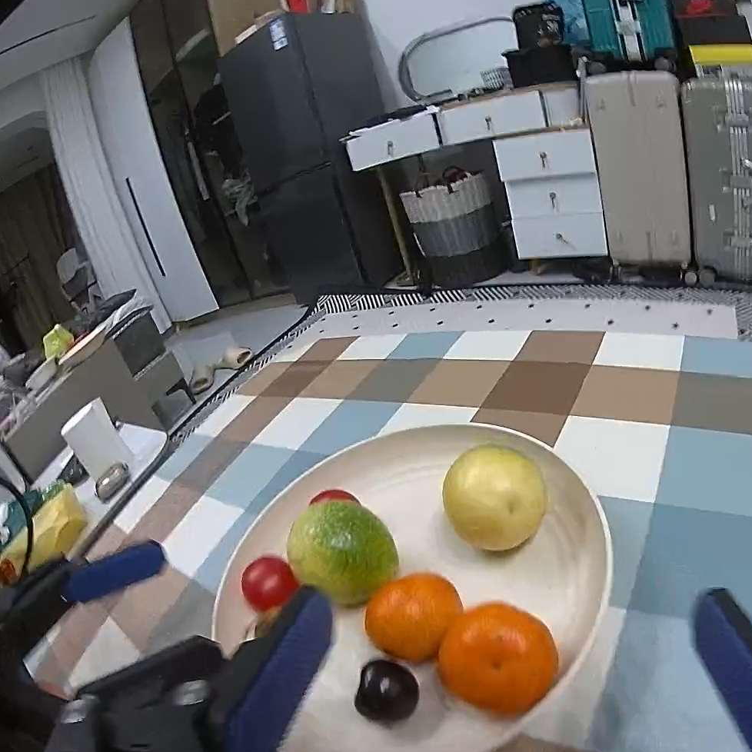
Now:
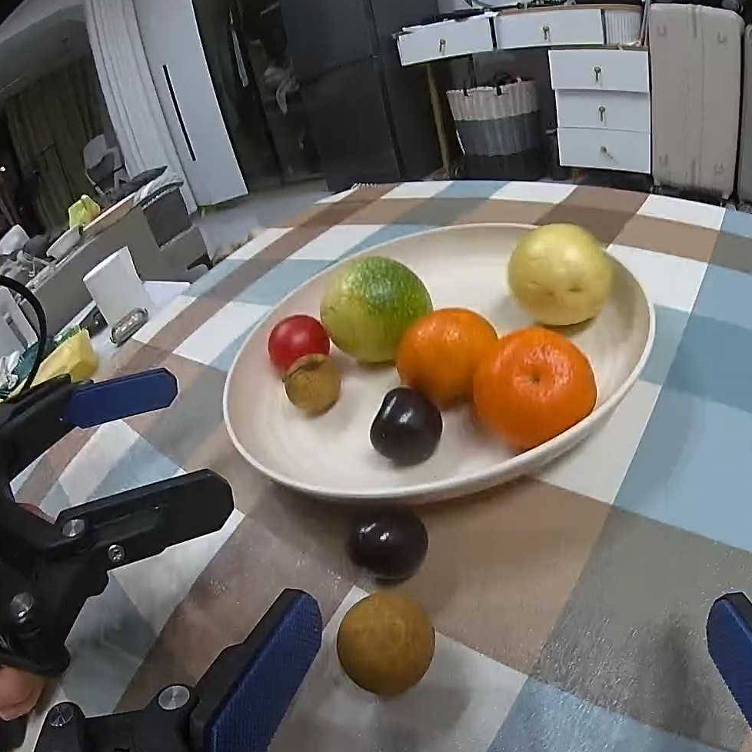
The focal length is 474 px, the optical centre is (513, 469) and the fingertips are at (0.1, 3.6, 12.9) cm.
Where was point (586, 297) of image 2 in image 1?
[525, 517]
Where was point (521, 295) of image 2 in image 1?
[463, 529]
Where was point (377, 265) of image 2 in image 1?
[335, 516]
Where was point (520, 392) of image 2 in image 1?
[484, 679]
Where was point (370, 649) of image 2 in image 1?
out of view
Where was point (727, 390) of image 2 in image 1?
[694, 599]
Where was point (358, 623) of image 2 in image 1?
out of view
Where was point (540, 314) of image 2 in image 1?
[485, 543]
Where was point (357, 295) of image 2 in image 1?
[319, 552]
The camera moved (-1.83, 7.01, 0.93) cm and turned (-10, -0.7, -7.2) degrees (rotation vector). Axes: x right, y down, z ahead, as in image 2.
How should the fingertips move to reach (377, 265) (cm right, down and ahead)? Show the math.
In image 1: (335, 516)
Lens distortion: too large to triangulate
Depth ≈ 20.4 cm
Right of the camera ≈ -6.5 cm
Down from the camera ≈ -9.7 cm
From the fingertips = (right, down, depth) − fingertips = (-6.5, -9.7, 20.4) − (0.1, 3.6, 12.9) = (-6.6, -13.3, 7.5) cm
Between the fingers? no
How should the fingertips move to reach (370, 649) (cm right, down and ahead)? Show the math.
In image 1: out of view, so can't triangulate
Depth ≈ 11.6 cm
Right of the camera ≈ -3.8 cm
Down from the camera ≈ 4.8 cm
From the fingertips = (right, down, depth) − fingertips = (-3.8, 4.8, 11.6) − (0.1, 3.6, 12.9) = (-3.9, 1.2, -1.3) cm
Between the fingers? maybe
